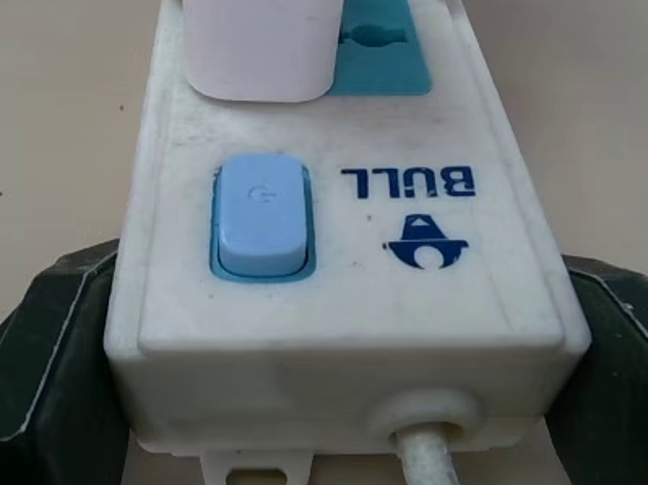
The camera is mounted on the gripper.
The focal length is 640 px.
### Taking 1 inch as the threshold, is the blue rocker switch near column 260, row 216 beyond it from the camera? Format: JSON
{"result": true}

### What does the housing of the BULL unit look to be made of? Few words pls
Hard white plastic

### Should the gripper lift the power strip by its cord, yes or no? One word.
No

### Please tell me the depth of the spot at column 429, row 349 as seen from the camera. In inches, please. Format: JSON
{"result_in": 2.8}

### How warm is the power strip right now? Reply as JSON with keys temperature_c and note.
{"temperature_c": null, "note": "can't tell temperature from a photo"}

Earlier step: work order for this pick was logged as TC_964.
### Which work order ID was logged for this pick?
The work order logged for this pick was TC_964.

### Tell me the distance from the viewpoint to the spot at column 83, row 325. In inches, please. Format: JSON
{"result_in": 2.7}

